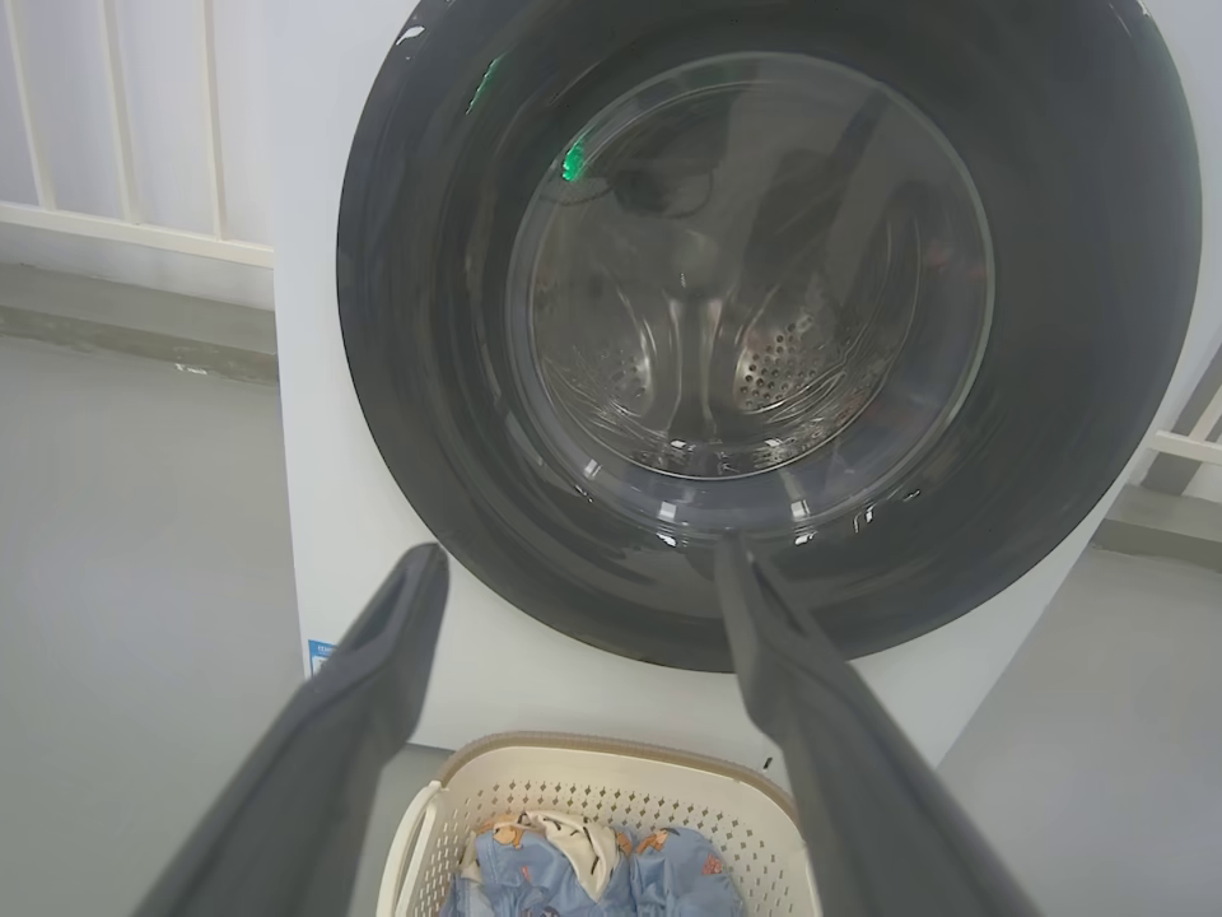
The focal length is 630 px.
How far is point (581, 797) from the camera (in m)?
0.520
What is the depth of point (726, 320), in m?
0.434
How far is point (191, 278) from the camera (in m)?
1.384
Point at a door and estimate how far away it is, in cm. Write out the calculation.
Position in the image: (1083, 293)
Opposite edges: (344, 336), (1183, 336)
Apparent span = 1183 − 344 = 839 px
Actual span ≈ 47.8 cm
Depth = focal length × actual span / apparent span = 630 × 47.8 / 839 = 35.9 cm
